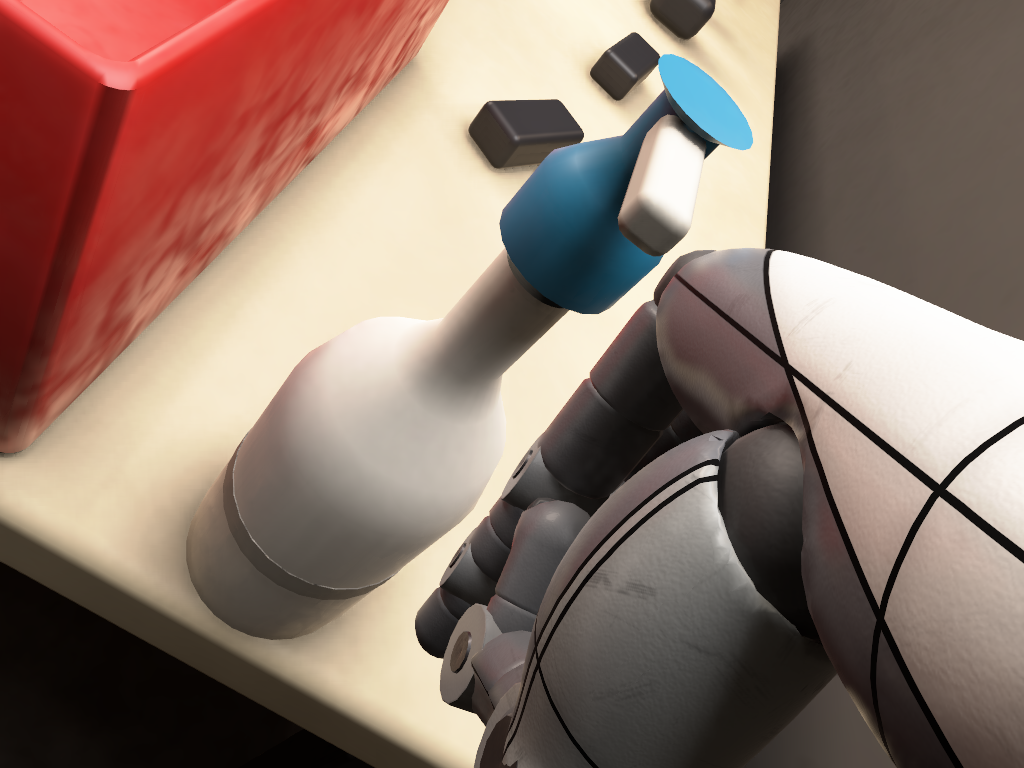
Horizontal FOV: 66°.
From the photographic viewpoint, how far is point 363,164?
600 mm

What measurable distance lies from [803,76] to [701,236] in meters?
1.374

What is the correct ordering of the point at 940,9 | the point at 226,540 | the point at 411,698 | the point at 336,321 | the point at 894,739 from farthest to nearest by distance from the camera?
the point at 940,9, the point at 336,321, the point at 411,698, the point at 226,540, the point at 894,739

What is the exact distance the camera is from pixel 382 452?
270mm

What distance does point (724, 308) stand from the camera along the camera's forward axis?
10.9cm

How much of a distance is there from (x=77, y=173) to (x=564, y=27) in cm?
82.4

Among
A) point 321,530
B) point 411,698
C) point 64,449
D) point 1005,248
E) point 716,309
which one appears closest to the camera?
point 716,309

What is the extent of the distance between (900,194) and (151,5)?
1085mm

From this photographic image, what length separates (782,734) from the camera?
78.3 cm

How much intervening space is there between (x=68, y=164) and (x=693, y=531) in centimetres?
22.0

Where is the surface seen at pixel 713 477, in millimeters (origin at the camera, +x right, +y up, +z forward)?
(22, -10, 87)

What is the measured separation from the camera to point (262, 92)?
1.074 ft

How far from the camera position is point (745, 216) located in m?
0.954

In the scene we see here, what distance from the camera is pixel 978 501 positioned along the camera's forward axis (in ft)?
0.202

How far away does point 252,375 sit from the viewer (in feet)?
1.466

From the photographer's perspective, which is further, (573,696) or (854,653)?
(573,696)

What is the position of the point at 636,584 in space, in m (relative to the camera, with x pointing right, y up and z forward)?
(0.014, -0.022, 0.087)

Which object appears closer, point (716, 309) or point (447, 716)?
point (716, 309)

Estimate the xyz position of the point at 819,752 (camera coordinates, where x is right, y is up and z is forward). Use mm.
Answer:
(285, -341, 734)

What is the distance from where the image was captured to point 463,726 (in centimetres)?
40.8

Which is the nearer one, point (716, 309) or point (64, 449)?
point (716, 309)

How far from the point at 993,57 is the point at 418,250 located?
1125 mm

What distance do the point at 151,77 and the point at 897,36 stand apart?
1.769 m
